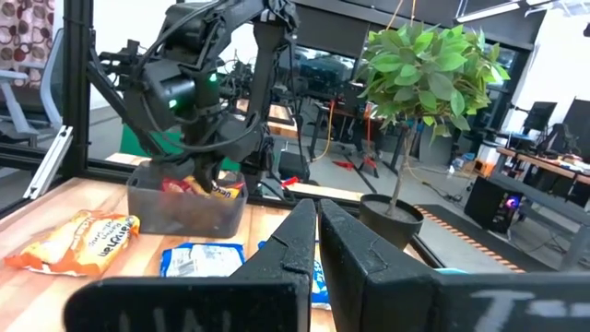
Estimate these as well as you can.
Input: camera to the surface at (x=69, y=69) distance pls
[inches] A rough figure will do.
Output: 21
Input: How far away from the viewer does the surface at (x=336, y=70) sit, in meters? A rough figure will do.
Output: 4.28
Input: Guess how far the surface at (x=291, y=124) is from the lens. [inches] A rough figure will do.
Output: 68
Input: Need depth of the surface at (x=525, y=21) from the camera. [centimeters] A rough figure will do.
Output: 427
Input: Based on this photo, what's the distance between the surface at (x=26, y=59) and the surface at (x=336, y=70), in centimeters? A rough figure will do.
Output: 336
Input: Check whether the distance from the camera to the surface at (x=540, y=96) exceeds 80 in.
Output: yes
